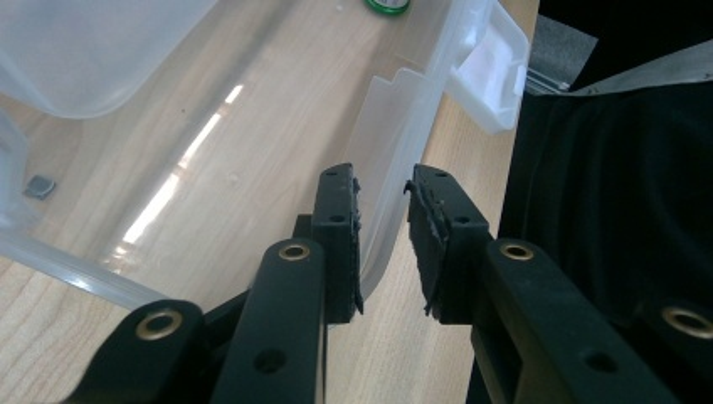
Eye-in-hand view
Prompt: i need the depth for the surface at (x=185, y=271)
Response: Its depth is about 0.178m.

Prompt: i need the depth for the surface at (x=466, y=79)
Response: Its depth is about 0.159m.

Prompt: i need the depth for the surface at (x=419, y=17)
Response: Its depth is about 0.292m.

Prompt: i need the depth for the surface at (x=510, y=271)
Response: Its depth is about 0.068m.

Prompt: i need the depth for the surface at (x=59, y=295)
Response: Its depth is about 0.163m.

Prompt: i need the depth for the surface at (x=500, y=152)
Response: Its depth is about 0.252m.

